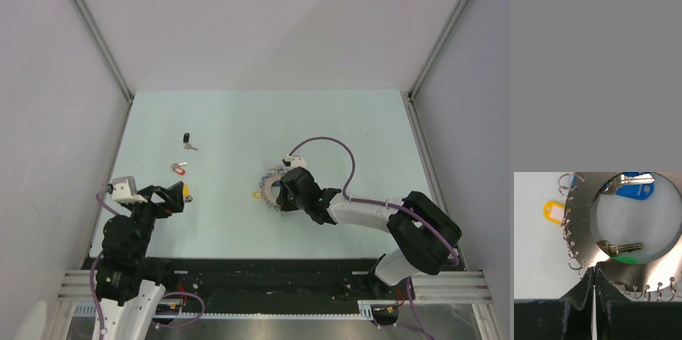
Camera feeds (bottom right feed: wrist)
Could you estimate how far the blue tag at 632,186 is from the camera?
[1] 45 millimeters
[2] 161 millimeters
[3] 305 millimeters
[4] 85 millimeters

2

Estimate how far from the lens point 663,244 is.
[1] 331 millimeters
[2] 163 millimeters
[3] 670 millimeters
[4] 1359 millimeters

2

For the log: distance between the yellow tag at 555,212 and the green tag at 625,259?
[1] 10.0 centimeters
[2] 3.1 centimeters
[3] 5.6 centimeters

1

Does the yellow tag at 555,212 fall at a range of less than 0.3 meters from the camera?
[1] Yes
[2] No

1

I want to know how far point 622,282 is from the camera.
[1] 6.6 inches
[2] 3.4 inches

1

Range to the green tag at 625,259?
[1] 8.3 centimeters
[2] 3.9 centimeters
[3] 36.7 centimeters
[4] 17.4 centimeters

4

